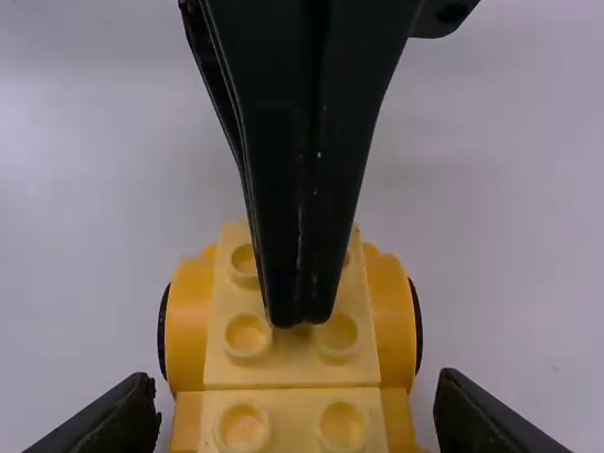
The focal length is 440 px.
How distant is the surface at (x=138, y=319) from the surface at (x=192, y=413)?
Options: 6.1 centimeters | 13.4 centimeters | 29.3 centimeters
6.1 centimeters
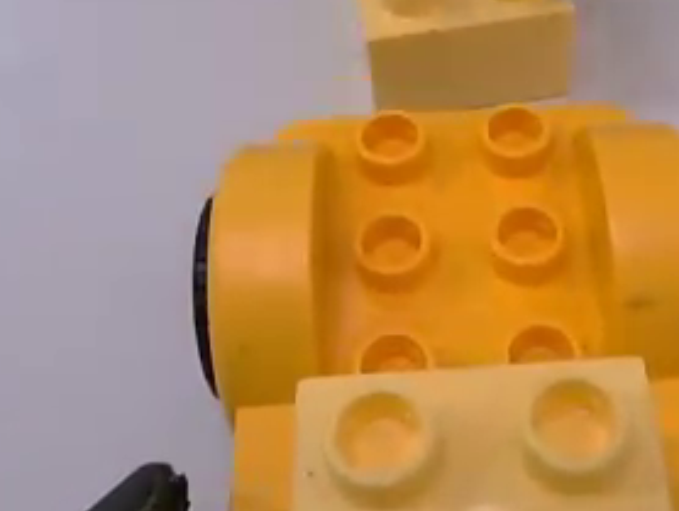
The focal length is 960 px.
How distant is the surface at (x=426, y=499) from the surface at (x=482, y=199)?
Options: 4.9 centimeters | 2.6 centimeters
4.9 centimeters
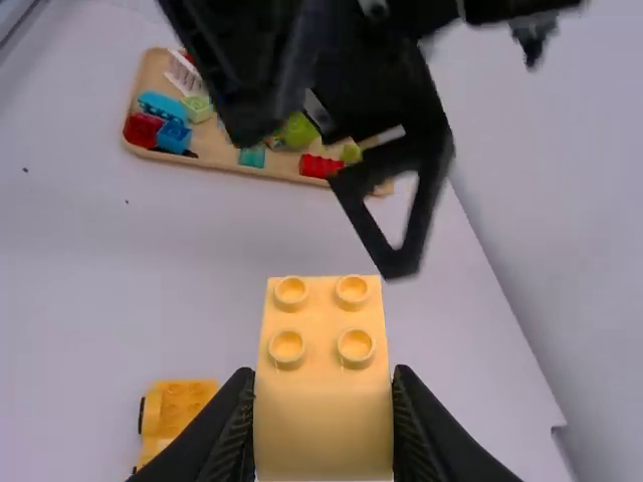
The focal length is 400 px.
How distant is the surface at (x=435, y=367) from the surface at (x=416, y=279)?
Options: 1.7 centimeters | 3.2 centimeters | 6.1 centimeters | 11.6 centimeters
11.6 centimeters
